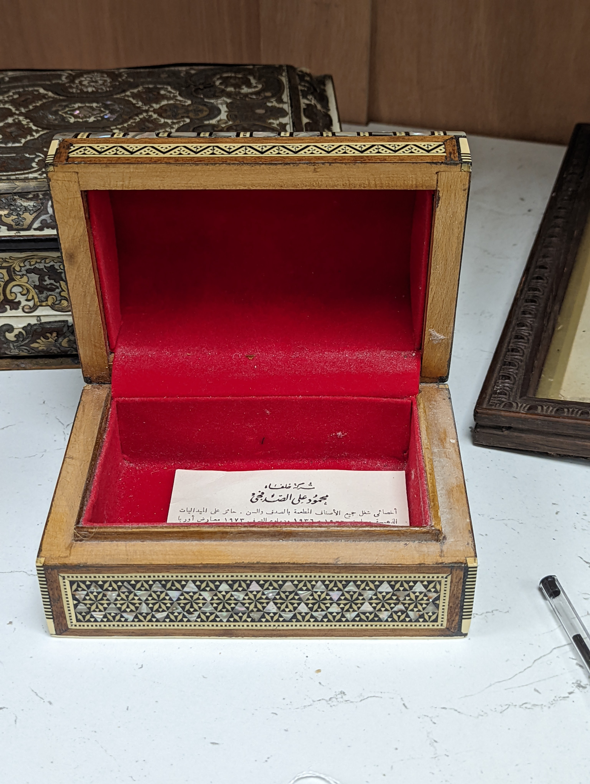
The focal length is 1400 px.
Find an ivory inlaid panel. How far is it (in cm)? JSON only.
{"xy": [257, 601], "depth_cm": 53.8}
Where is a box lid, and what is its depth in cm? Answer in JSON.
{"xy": [263, 260], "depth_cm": 65.2}
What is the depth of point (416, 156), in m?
0.55
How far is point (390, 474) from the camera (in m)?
0.62
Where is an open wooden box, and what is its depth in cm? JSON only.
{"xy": [261, 380], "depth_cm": 61.9}
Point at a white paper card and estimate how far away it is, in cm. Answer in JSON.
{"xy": [290, 497], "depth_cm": 61.6}
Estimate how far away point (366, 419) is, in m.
0.62
